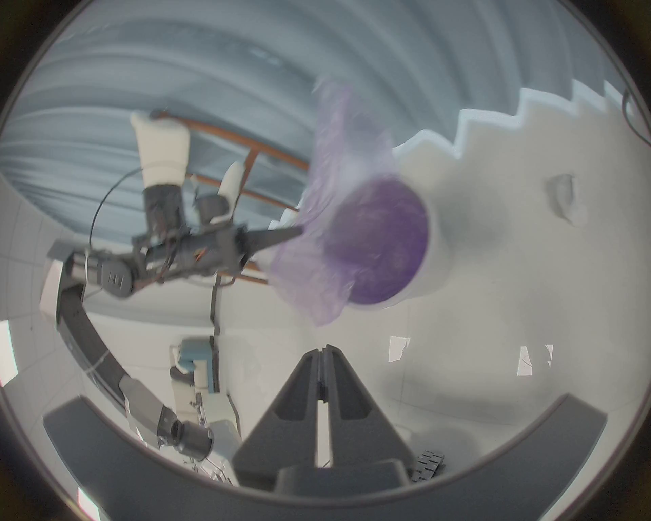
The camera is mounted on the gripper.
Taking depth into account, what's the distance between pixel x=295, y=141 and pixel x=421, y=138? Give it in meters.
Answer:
My estimate is 0.401 m.
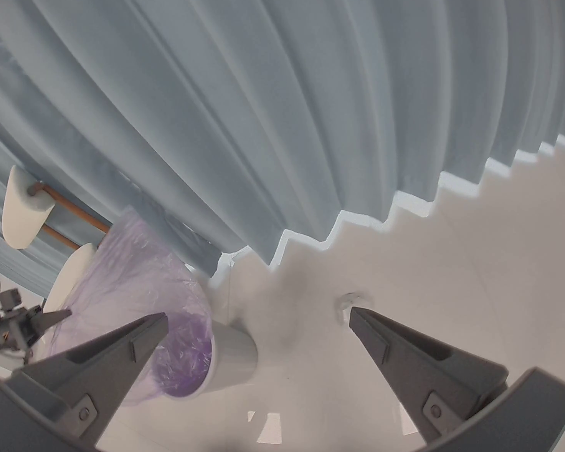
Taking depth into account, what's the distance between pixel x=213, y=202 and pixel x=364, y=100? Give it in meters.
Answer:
My estimate is 0.372 m.
